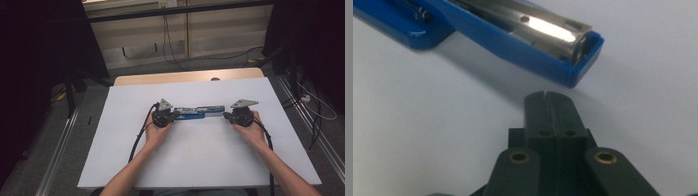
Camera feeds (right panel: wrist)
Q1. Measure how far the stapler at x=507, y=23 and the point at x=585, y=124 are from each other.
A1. Approximately 5.8 cm.

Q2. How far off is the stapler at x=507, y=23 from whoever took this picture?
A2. Roughly 11.2 cm.

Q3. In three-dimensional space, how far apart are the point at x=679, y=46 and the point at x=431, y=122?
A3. Straight line: 14.4 cm.

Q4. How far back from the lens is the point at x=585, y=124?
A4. The depth is 12.7 cm.

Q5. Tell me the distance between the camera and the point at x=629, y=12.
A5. Somewhere near 17.1 cm.

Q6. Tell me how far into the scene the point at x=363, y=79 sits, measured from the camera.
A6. Looks like 13.6 cm.

